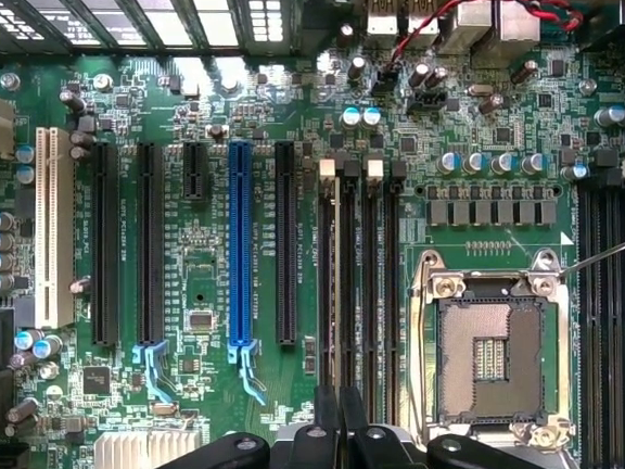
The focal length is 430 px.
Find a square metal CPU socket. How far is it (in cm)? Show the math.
Location: (489, 350)
Edges: (490, 269), (490, 433)
Apparent size = 433 - 269 = 164 px
Physical size ≈ 7.7 cm
Depth = focal length * physical size / apparent size = 430 * 7.7 / 164 = 20.2 cm
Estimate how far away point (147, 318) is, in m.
0.191
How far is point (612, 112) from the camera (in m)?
0.197
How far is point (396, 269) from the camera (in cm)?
19.8
